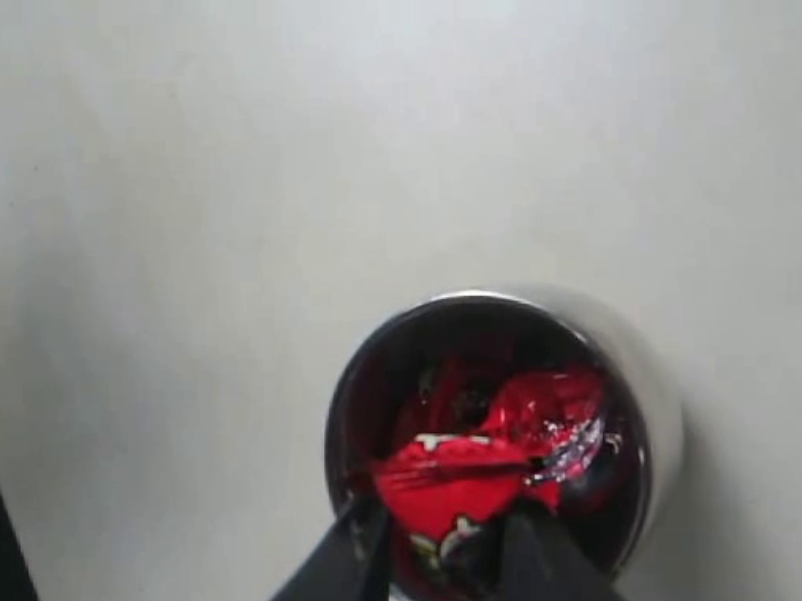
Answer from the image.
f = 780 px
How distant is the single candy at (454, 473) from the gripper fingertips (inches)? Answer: 0.5 in
